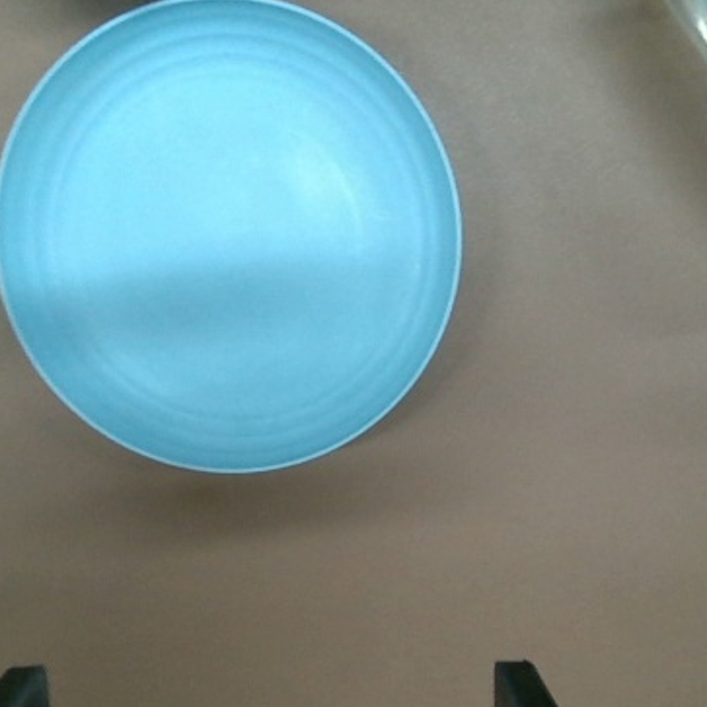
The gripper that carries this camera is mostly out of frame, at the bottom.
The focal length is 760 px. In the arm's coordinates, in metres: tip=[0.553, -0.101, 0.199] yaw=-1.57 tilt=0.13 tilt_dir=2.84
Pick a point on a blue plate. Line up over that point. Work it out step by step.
Blue plate: at (226, 228)
Where the gripper would land: (312, 430)
Gap right in the picture: about -0.038 m
Gap up in the picture: about 0.091 m
Picture right, in the arm's axes = (cos(yaw), sin(yaw)) = (cos(-1.57), sin(-1.57)) = (0.001, -1.000)
Picture up, in the arm's axes = (-sin(yaw), cos(yaw)) = (1.000, 0.001)
Move = gap right * picture right + gap up * picture up = -0.038 * (0.001, -1.000) + 0.091 * (1.000, 0.001) = (0.091, 0.038) m
Goal = tip + move = (0.553, -0.101) + (0.091, 0.038) = (0.644, -0.063) m
Distance to move = sqrt(0.091^2 + 0.038^2) = 0.099 m
Lined up before the move (within 0.02 m)? 0.099 >= 0.02, so no
